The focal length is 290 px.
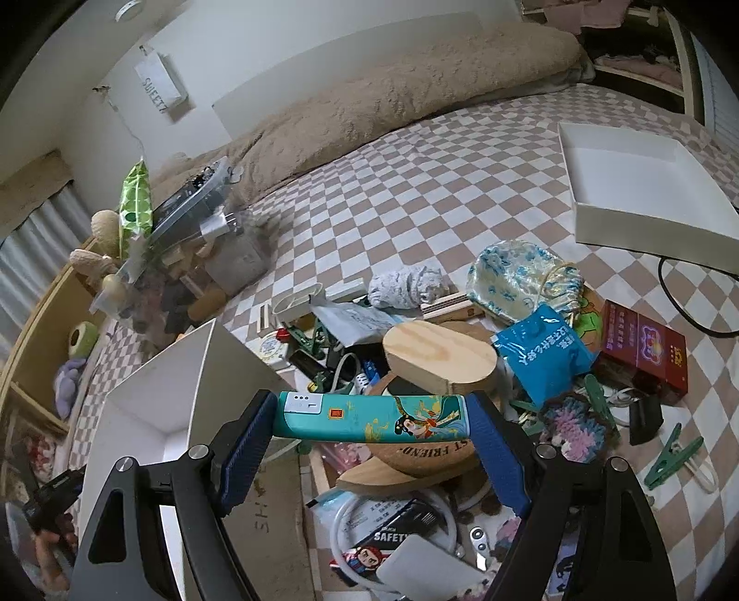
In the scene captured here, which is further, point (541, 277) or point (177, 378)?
point (177, 378)

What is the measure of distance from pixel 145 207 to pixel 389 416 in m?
0.488

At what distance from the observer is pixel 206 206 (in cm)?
38.1

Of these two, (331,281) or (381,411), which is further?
(331,281)

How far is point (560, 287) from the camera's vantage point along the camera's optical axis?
0.201m

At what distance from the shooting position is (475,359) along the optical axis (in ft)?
0.581

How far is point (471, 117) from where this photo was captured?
0.588 meters

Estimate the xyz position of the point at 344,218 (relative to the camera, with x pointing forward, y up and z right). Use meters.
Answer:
(0.479, 0.174, -0.049)

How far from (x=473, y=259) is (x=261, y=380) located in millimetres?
253

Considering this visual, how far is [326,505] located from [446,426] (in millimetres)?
130

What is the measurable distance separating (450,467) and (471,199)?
14.08 inches

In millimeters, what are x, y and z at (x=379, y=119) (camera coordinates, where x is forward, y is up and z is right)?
(677, 569, 22)

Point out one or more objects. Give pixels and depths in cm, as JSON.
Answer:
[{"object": "checkered bed", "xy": [416, 185], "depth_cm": 45.8}, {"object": "oval wooden block", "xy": [439, 358], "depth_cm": 18.6}, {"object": "teal illustrated case", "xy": [370, 416], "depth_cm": 10.8}, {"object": "blue packet", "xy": [543, 354], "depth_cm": 16.7}, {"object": "open white box", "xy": [153, 393], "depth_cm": 25.6}]

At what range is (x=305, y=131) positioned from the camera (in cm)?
72.7

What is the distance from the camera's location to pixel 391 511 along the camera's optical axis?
0.529 feet

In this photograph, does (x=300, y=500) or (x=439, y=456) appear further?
(x=300, y=500)

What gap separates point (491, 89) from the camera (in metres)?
0.591

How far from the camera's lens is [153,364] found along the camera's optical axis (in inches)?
9.02
